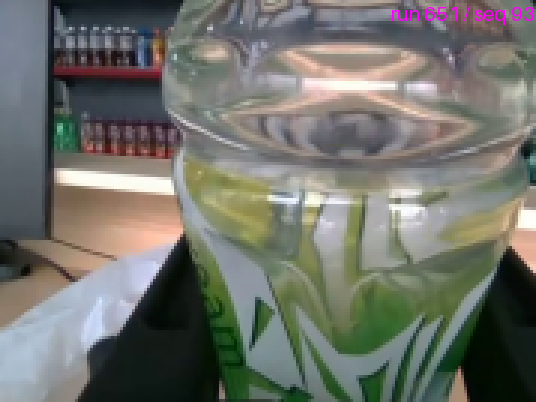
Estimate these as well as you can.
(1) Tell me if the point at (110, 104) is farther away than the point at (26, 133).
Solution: Yes.
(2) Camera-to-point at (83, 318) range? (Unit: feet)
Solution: The distance between the lens and the point at (83, 318) is 0.7 ft.
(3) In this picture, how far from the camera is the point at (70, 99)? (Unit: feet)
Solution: Measured from the camera, the point at (70, 99) is 7.0 ft away.
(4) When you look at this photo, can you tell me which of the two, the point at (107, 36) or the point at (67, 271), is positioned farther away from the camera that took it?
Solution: Between the point at (107, 36) and the point at (67, 271), the one lying at greater depth is the point at (107, 36).
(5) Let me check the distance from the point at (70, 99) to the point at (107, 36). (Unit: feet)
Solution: Between the point at (70, 99) and the point at (107, 36), the distance is 1.3 ft.
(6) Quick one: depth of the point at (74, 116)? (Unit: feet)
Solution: The depth of the point at (74, 116) is 6.8 ft.
